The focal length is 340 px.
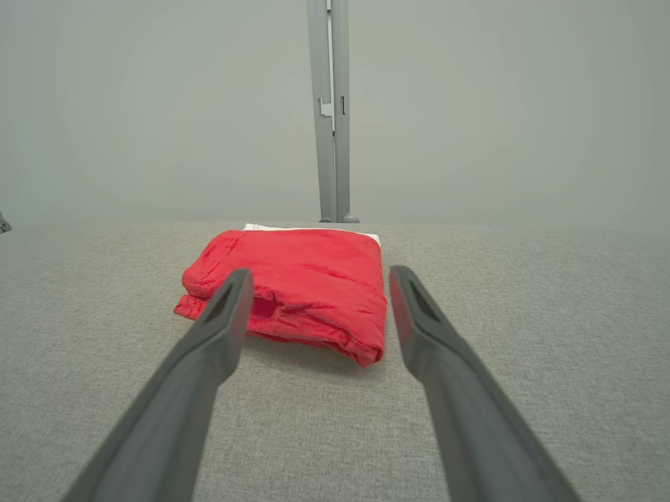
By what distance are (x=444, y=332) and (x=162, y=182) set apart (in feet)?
2.934

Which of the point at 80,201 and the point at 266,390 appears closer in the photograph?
the point at 266,390

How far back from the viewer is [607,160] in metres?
0.696

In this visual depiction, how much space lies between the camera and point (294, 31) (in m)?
0.646

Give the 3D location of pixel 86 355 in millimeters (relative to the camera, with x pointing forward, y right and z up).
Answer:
(267, -205, -87)

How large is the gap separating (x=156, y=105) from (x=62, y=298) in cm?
56.4

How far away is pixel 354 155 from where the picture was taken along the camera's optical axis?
75.6 cm

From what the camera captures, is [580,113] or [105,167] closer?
[580,113]

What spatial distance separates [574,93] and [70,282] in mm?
850

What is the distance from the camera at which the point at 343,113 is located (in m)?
0.719

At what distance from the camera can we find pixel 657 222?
0.739 m

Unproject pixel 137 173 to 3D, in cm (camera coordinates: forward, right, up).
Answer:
(82.4, -49.3, 19.5)

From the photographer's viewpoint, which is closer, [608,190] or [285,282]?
[285,282]

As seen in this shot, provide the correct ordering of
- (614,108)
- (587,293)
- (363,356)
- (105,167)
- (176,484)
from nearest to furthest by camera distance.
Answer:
(176,484)
(363,356)
(587,293)
(614,108)
(105,167)

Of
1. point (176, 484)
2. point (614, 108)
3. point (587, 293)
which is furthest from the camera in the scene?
point (614, 108)

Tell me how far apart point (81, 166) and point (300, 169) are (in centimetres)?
58.2

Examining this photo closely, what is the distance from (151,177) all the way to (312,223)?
550 mm

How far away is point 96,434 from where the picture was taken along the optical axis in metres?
0.212

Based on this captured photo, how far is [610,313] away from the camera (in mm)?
304

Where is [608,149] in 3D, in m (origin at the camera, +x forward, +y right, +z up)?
(0.686, 0.525, 0.195)

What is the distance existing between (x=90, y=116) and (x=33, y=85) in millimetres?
155

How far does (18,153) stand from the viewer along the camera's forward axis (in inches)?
32.84

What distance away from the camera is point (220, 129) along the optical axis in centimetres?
75.0
